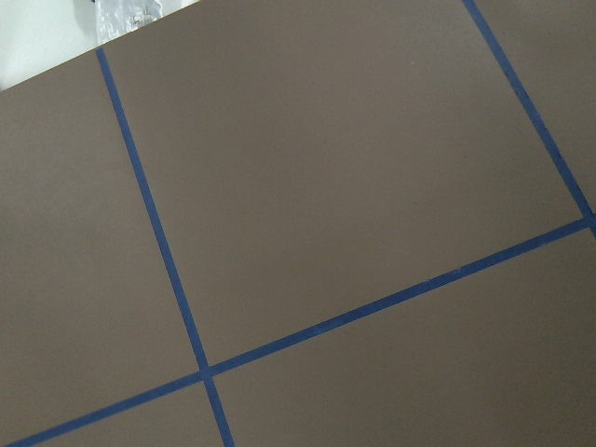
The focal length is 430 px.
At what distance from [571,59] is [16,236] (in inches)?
24.39

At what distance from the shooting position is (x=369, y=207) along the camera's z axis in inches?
17.22

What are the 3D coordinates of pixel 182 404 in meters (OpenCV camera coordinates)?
(-0.114, 0.176, 0.427)

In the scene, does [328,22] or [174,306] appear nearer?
[174,306]

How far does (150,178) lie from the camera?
1.552 ft

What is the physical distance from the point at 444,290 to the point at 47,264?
1.370ft

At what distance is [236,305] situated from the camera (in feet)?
1.434

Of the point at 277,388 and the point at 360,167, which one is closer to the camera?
the point at 277,388

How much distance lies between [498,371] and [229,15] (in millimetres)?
468

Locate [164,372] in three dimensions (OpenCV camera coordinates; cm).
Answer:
(-13.5, 14.8, 43.5)

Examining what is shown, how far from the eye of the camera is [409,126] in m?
0.447

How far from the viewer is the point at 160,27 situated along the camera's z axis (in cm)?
50.5

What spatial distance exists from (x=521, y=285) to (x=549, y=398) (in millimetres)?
102

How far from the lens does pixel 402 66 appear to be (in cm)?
45.9

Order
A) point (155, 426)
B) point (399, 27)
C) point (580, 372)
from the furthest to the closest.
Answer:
point (399, 27)
point (155, 426)
point (580, 372)

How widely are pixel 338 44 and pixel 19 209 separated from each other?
0.401 m

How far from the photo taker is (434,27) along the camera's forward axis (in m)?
0.462

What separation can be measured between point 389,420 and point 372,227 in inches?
7.14

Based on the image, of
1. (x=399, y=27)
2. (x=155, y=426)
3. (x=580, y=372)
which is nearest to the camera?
(x=580, y=372)

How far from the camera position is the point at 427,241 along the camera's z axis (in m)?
0.424

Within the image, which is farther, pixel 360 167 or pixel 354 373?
pixel 360 167

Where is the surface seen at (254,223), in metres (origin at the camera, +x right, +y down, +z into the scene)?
(-0.045, -0.002, 0.449)

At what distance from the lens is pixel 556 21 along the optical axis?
0.446 meters
